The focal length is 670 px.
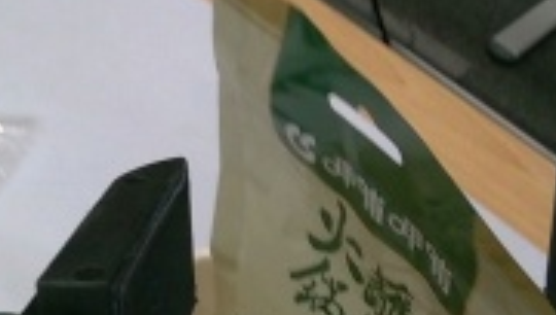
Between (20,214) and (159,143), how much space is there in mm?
75

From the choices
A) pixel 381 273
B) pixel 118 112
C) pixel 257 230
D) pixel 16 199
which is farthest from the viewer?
pixel 118 112

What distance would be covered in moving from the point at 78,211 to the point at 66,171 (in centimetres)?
2.4

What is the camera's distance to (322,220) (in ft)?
0.549

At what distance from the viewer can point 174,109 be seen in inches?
14.36

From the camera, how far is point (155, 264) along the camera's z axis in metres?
0.082

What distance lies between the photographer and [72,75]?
1.217 feet

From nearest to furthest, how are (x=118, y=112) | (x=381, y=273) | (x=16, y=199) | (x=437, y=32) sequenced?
(x=381, y=273) → (x=16, y=199) → (x=118, y=112) → (x=437, y=32)

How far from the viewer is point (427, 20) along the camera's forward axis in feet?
4.905

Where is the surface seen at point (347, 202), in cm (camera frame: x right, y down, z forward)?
(1.7, 1.1, 16.1)

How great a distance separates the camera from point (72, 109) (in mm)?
357

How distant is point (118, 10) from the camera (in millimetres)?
406

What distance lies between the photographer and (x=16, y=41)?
38.2 centimetres

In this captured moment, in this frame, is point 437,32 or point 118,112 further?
point 437,32

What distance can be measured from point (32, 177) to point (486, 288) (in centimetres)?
24.7

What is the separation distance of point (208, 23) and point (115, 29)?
54mm

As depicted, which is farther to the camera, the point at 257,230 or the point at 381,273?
the point at 257,230

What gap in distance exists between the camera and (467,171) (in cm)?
37.7

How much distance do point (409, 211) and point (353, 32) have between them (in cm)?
31.2

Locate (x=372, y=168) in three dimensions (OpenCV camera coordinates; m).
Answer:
(0.022, 0.002, 0.153)

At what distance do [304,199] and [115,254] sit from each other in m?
0.098

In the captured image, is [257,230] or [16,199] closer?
[257,230]

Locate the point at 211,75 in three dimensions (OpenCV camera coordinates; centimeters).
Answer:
(-3.7, -4.6, 38.2)
